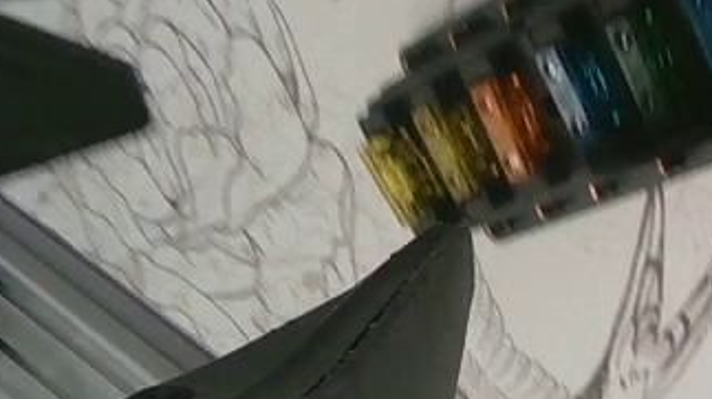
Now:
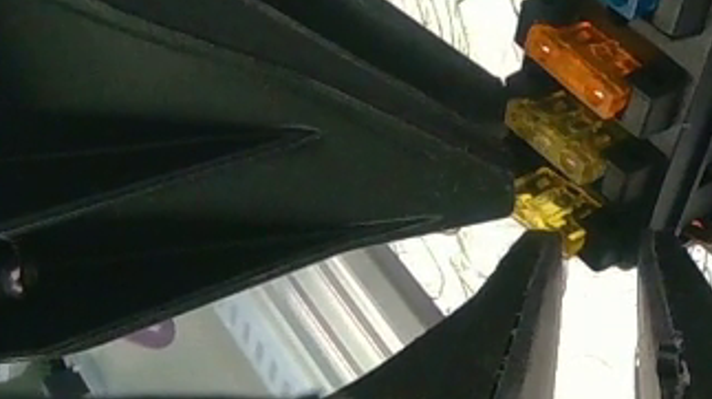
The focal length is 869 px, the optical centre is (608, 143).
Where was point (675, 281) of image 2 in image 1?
on the gripper
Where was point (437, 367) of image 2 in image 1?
on the gripper
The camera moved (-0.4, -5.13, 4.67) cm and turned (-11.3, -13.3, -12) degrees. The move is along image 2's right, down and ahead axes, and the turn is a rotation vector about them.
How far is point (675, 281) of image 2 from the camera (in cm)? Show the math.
Same point in image 1: it moves with the camera, so can't triangulate
Depth by eye: about 11.4 cm
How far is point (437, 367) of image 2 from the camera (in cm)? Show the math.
Same point in image 1: it moves with the camera, so can't triangulate
Depth by eye: about 8.5 cm
